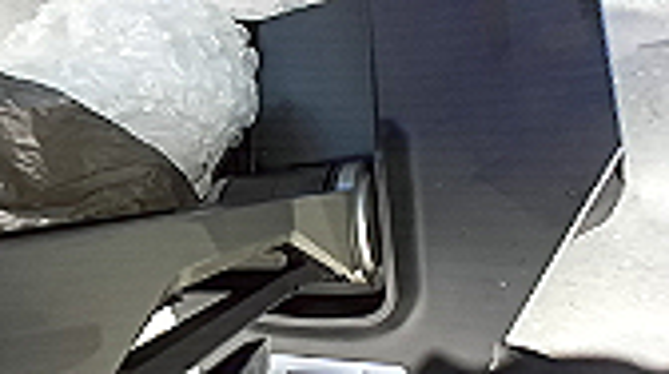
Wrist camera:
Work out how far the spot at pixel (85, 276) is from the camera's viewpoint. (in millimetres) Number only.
132
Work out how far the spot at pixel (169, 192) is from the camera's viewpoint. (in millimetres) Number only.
309
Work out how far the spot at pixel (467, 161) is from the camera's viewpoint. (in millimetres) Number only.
369
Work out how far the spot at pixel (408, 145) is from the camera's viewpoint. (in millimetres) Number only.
383
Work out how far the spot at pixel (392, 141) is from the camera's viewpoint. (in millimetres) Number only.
387
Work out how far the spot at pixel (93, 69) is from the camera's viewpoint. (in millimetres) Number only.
286
